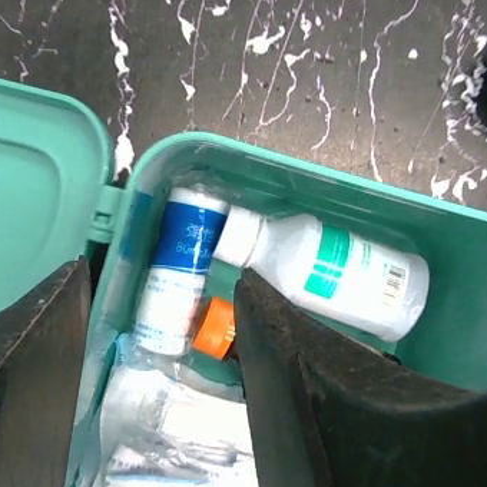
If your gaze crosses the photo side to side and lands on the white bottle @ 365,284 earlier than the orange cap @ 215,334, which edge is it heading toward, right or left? left
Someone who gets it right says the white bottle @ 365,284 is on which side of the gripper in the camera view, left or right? right
